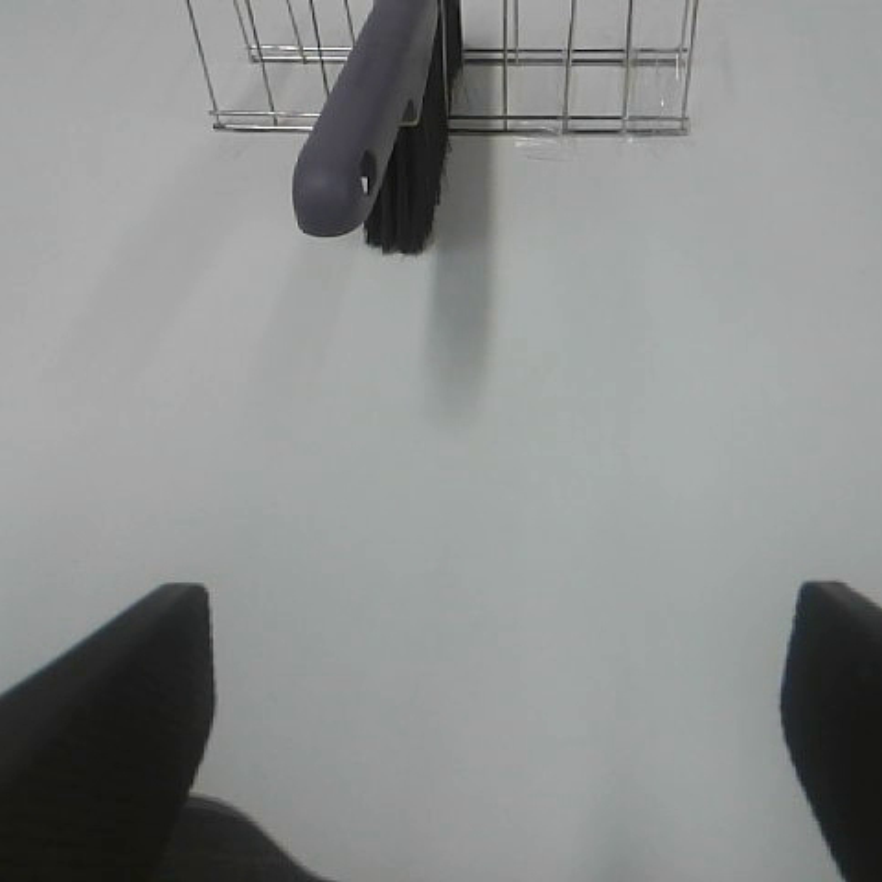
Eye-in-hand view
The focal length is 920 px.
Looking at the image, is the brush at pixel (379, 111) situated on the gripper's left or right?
Left
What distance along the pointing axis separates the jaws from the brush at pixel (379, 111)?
0.292 m
